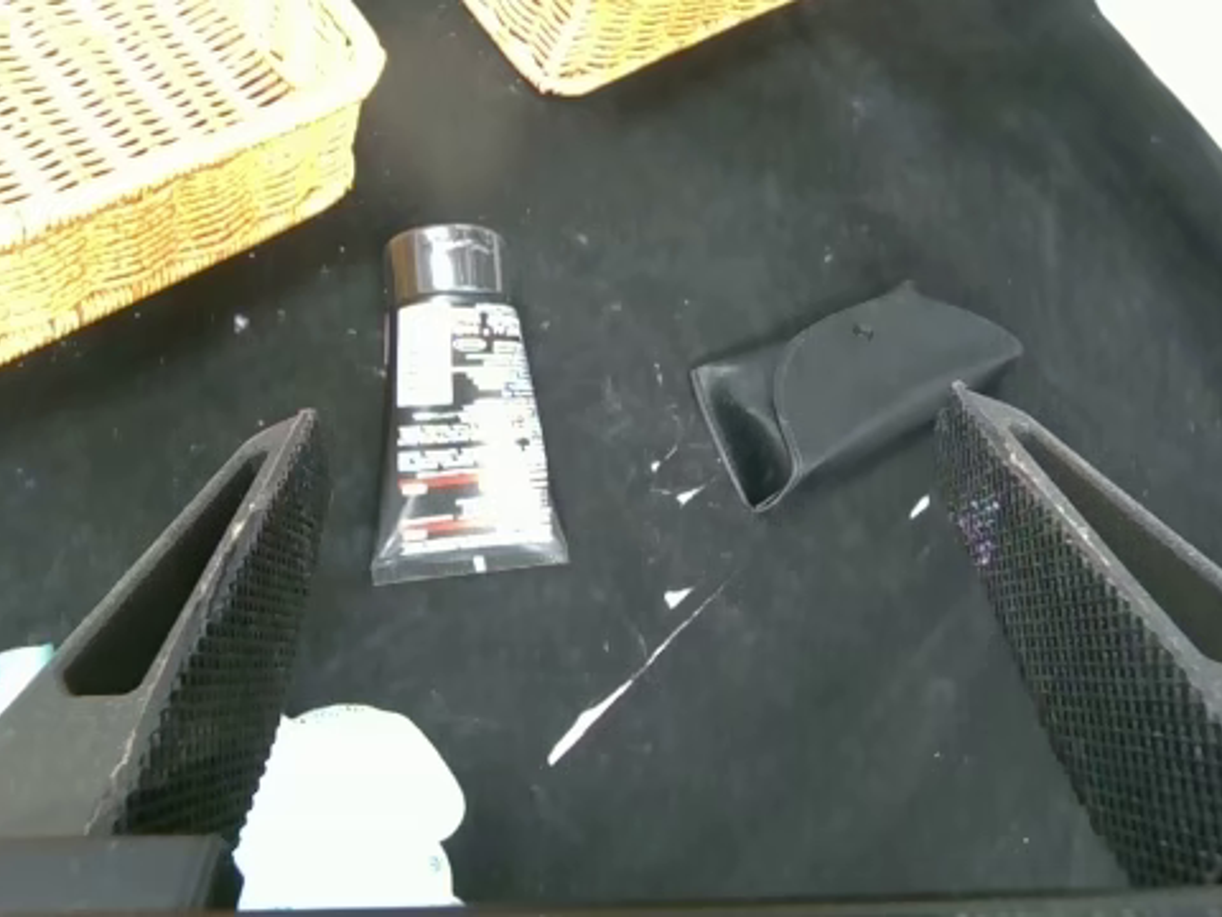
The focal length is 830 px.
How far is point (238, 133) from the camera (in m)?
0.268
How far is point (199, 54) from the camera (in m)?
0.343
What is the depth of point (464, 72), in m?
0.394
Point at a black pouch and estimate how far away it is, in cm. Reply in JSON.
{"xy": [810, 398], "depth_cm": 37.7}
